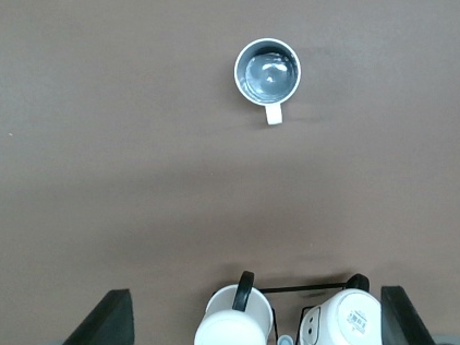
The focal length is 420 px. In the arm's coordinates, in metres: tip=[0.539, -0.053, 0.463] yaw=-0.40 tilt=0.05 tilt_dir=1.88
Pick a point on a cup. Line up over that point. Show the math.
Cup: pixel (266, 69)
Going straight down, the gripper lands at: (284, 156)
Error right in the picture ≈ -0.022 m
Error up in the picture ≈ 0.125 m
Picture right, in the arm's axes = (cos(yaw), sin(yaw)) = (cos(-0.40), sin(-0.40)) = (0.921, -0.389)
Picture up, in the arm's axes = (-sin(yaw), cos(yaw)) = (0.389, 0.921)
Move = error right * picture right + error up * picture up = -0.022 * (0.921, -0.389) + 0.125 * (0.389, 0.921) = (0.028, 0.124) m
New position = tip + move = (0.539, -0.053) + (0.028, 0.124) = (0.567, 0.071) m
Length of the move = sqrt(0.028^2 + 0.124^2) = 0.127 m
Already lined up (within 0.02 m)? 0.127 >= 0.02, so no
